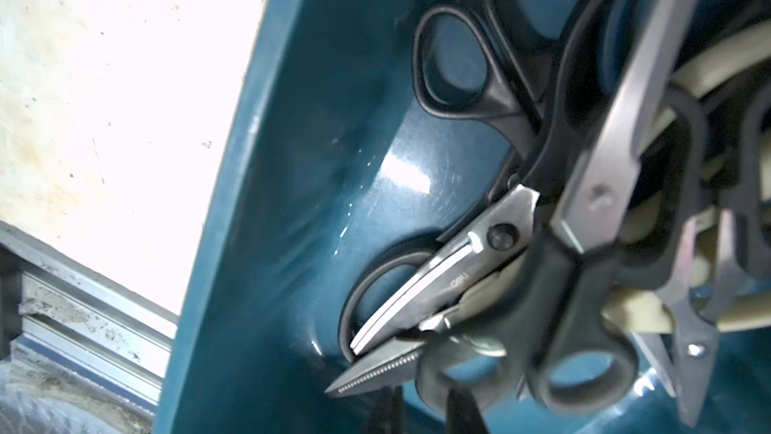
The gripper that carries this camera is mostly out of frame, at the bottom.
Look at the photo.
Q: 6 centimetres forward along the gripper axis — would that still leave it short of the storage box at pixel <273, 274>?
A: nope
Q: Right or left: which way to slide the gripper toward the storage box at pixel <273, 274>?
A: left
